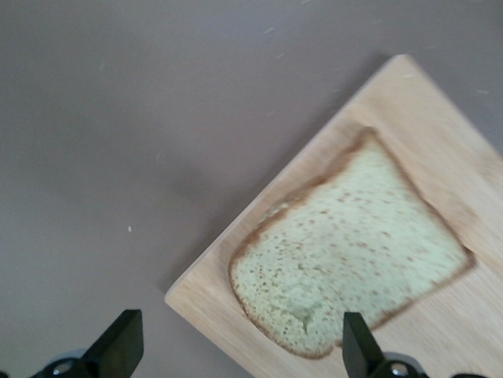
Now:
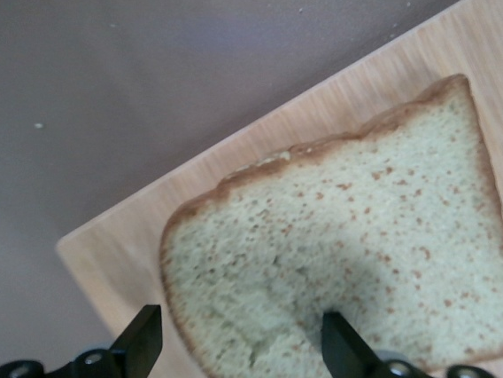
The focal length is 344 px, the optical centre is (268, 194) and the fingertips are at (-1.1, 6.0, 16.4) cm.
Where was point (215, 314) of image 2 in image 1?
[274, 308]
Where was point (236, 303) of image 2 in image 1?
[284, 298]
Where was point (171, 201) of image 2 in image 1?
[226, 253]
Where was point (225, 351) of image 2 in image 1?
[287, 328]
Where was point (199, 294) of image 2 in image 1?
[261, 299]
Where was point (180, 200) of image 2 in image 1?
[231, 250]
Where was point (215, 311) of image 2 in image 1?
[274, 306]
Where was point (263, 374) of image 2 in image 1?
[314, 334]
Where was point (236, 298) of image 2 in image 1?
[284, 295]
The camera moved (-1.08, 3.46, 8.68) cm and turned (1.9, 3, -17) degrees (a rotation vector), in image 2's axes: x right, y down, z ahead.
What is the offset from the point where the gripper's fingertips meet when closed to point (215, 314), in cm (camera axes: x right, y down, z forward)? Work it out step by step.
Match in image 1: (274, 308)
Lens distortion: small
With the camera's turn undone = (274, 308) rotated by (-1.9, -3, 17) degrees = (220, 315)
Parallax in x = 220 - 215 = 5 px, too small to triangulate
Depth by eye ≈ 14.7 cm
Right of the camera = (x - centre x) × depth / focal length = (215 - 268) × 14.7 / 344 = -2.3 cm
Down from the camera = (y - centre y) × depth / focal length = (314 - 194) × 14.7 / 344 = 5.1 cm
From the fingertips = (right, down, depth) - fingertips = (-2.3, 5.1, 14.7) - (-1.1, 6.0, 16.4) = (-1.2, -0.9, -1.7) cm
Would closing now pinch that exact spot? maybe
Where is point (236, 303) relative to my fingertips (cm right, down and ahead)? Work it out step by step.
Match in image 1: (284, 298)
Lens distortion: small
With the camera's turn undone = (284, 298) rotated by (-1.9, -3, 17) degrees = (233, 308)
Parallax in y = 308 - 303 = 5 px, too small to triangulate
Depth by eye ≈ 14.5 cm
Right of the camera = (x - centre x) × depth / focal length = (236 - 268) × 14.5 / 344 = -1.3 cm
Down from the camera = (y - centre y) × depth / focal length = (303 - 194) × 14.5 / 344 = 4.6 cm
From the fingertips = (right, down, depth) - fingertips = (-1.3, 4.6, 14.5) - (-1.1, 6.0, 16.4) = (-0.2, -1.4, -1.9) cm
Would closing now pinch that exact spot? maybe
